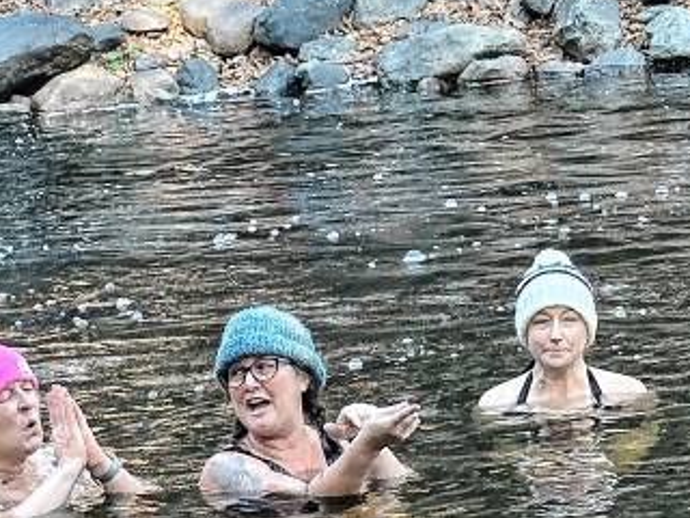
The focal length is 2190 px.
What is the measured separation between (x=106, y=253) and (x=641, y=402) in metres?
7.31

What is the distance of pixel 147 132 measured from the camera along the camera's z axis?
2624 cm

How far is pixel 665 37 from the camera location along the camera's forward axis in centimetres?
2871

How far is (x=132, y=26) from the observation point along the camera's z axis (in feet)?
103

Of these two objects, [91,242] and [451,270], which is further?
[91,242]

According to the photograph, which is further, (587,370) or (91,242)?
(91,242)

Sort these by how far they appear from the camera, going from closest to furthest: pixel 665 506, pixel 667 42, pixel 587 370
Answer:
pixel 665 506 → pixel 587 370 → pixel 667 42

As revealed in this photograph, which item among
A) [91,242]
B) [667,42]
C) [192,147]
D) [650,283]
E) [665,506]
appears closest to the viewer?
[665,506]

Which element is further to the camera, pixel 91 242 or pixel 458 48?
pixel 458 48

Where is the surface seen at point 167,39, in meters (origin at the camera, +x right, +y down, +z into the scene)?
(-2.55, -3.14, 31.47)

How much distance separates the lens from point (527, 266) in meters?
14.7

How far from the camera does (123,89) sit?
1186 inches

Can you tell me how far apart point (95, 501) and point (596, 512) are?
2262mm

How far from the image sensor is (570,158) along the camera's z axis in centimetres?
2038

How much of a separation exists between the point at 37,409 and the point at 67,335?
432cm

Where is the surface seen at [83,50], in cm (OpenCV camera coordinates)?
(-361, -287, 3023)

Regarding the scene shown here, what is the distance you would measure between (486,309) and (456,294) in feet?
1.83

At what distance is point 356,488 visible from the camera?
9054 millimetres

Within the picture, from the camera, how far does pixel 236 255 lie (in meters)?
16.2

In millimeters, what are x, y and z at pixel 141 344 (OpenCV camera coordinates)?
(-1216, 509, 13059)

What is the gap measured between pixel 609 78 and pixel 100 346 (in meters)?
15.8

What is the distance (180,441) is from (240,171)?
11078mm

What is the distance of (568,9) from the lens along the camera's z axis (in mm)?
29562
